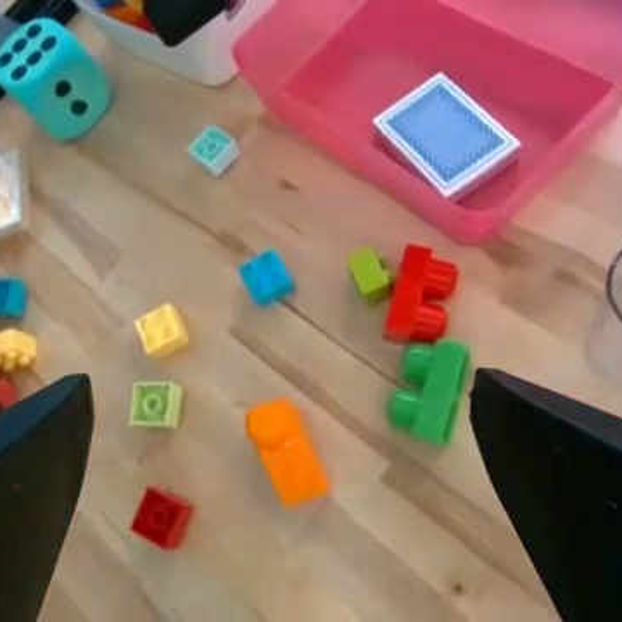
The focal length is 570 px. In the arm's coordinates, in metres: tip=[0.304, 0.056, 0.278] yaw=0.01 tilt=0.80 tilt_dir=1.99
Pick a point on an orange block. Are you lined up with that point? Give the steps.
Orange block: pixel (275, 429)
Going straight down, the gripper lands at: (428, 484)
Offset right in the picture ≈ -0.084 m
Offset up in the picture ≈ 0.032 m
Picture right, in the arm's axes = (cos(yaw), sin(yaw)) = (cos(0.01), sin(0.01)) = (1.000, 0.010)
Picture up, in the arm's axes = (-sin(yaw), cos(yaw)) = (-0.010, 1.000)
Move = offset right · picture right + offset up · picture up = -0.084 · (1.000, 0.010) + 0.032 · (-0.010, 1.000) = (-0.084, 0.031) m
Goal = tip + move = (0.304, 0.056) + (-0.084, 0.031) = (0.220, 0.087) m
Distance to move = √((-0.084)² + 0.031²) = 0.090 m
Lined up (within 0.02 m)? 0.090 ≥ 0.02, so no
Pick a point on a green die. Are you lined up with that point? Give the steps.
Green die: pixel (158, 396)
Going straight down, the gripper lands at: (428, 484)
Offset right in the picture ≈ -0.184 m
Offset up in the picture ≈ 0.065 m
Picture right, in the arm's axes = (cos(yaw), sin(yaw)) = (cos(0.01), sin(0.01)) = (1.000, 0.010)
Picture up, in the arm's axes = (-sin(yaw), cos(yaw)) = (-0.010, 1.000)
Move = offset right · picture right + offset up · picture up = -0.184 · (1.000, 0.010) + 0.065 · (-0.010, 1.000) = (-0.185, 0.063) m
Goal = tip + move = (0.304, 0.056) + (-0.185, 0.063) = (0.119, 0.119) m
Distance to move = √((-0.185)² + 0.063²) = 0.195 m
Lined up (within 0.02 m)? 0.195 ≥ 0.02, so no
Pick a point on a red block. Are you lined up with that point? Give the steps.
Red block: pixel (165, 510)
Going straight down, the gripper lands at: (428, 484)
Offset right in the picture ≈ -0.173 m
Offset up in the picture ≈ -0.016 m
Picture right, in the arm's axes = (cos(yaw), sin(yaw)) = (cos(0.01), sin(0.01)) = (1.000, 0.010)
Picture up, in the arm's axes = (-sin(yaw), cos(yaw)) = (-0.010, 1.000)
Move = offset right · picture right + offset up · picture up = -0.173 · (1.000, 0.010) + (-0.016) · (-0.010, 1.000) = (-0.173, -0.018) m
Goal = tip + move = (0.304, 0.056) + (-0.173, -0.018) = (0.131, 0.038) m
Distance to move = √((-0.173)² + (-0.018)²) = 0.174 m
Lined up (within 0.02 m)? 0.174 ≥ 0.02, so no
